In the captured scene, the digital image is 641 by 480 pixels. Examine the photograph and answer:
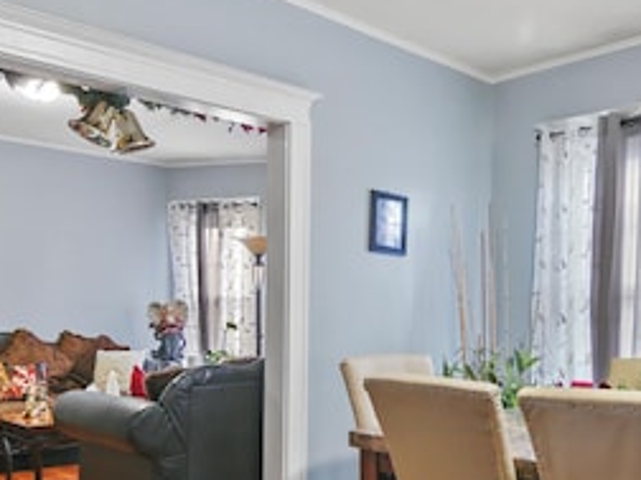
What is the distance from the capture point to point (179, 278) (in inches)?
291

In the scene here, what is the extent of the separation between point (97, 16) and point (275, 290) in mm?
1276

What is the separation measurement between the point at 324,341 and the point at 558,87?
1.97 metres

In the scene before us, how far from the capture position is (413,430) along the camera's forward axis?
1972mm

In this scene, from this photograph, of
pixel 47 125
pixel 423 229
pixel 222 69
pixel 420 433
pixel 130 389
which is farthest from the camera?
pixel 47 125

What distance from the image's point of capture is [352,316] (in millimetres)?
3672

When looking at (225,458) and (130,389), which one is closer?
(225,458)

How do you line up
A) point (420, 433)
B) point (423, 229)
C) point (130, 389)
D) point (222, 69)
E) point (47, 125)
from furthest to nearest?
point (47, 125), point (130, 389), point (423, 229), point (222, 69), point (420, 433)

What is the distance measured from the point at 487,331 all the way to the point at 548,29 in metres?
1.65

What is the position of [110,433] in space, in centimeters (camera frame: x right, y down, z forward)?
(-94, 90, 351)

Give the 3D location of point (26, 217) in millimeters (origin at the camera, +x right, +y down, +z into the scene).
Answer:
(-2397, -146, 6720)

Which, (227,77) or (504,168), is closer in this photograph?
(227,77)

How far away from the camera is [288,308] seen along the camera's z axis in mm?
3388

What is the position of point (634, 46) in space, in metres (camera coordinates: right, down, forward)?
(1.63, -0.99, 3.78)

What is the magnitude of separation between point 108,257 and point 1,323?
110cm

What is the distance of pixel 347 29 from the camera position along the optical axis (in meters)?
3.77

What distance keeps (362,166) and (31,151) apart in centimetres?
401

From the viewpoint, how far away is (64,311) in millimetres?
6818

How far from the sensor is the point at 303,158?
3.50 metres

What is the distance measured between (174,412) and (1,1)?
1694 mm

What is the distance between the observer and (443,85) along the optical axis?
4.22m

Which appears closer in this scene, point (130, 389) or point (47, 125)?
point (130, 389)

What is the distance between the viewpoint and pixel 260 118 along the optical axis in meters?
3.38
